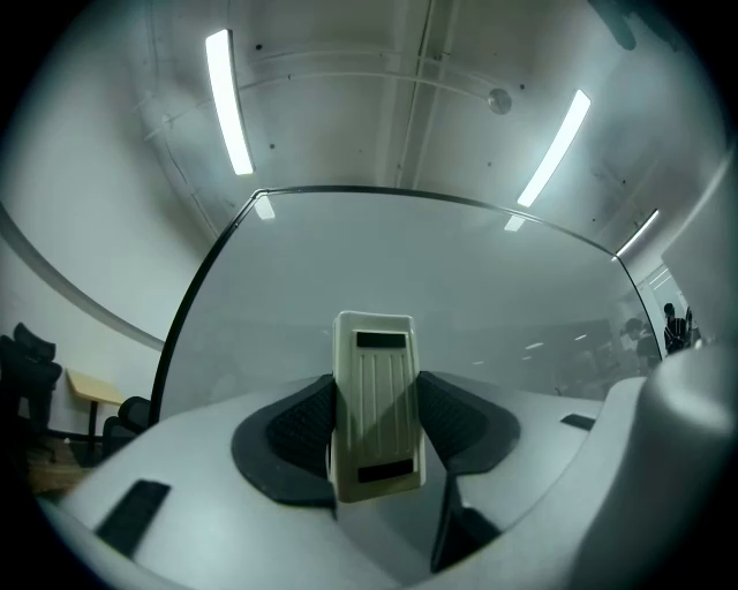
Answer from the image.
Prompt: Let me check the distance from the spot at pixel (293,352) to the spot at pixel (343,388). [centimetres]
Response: 8.7 cm

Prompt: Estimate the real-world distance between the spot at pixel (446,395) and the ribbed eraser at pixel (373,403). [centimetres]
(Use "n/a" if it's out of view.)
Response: 4.3 cm

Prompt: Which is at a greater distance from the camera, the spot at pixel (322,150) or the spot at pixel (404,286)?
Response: the spot at pixel (322,150)

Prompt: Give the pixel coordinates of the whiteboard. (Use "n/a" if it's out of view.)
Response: (486,289)

